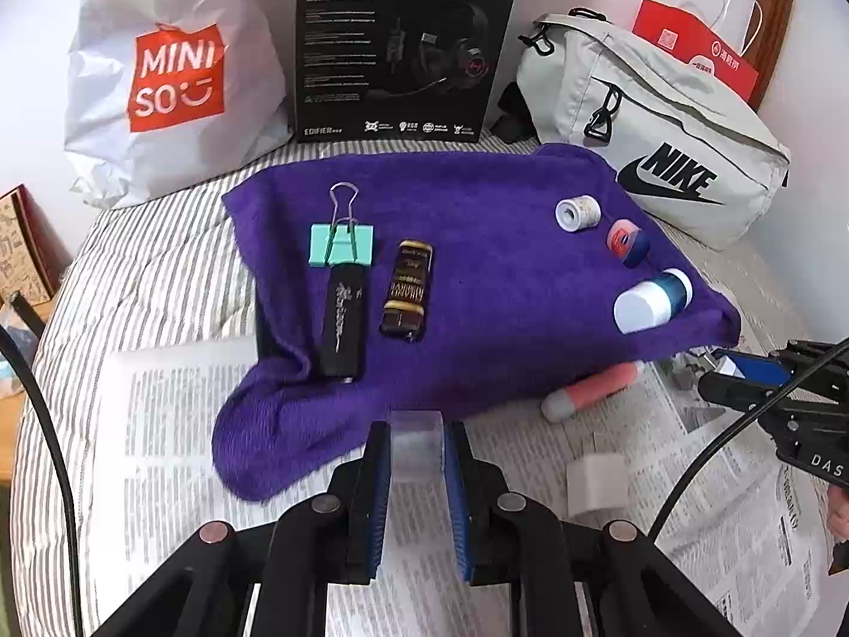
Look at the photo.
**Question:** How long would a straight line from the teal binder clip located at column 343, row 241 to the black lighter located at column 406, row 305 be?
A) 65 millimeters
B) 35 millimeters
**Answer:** A)

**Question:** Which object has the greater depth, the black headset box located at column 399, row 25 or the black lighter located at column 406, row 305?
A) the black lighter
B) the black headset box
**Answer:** B)

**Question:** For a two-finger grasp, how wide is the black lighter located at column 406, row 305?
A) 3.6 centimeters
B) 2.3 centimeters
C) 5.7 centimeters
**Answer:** B)

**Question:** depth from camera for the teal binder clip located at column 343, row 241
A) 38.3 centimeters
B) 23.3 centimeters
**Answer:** B)

